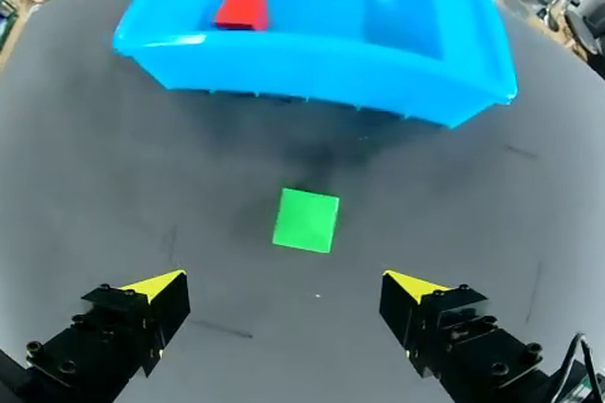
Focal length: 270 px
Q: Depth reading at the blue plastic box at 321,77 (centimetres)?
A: Roughly 14.0 centimeters.
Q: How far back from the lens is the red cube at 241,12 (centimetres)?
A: Roughly 15.2 centimeters.
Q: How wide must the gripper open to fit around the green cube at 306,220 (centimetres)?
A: Roughly 3.2 centimeters.
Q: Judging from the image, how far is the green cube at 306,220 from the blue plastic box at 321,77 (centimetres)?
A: Roughly 7.8 centimeters.
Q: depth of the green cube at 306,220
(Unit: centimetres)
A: Roughly 13.8 centimeters.
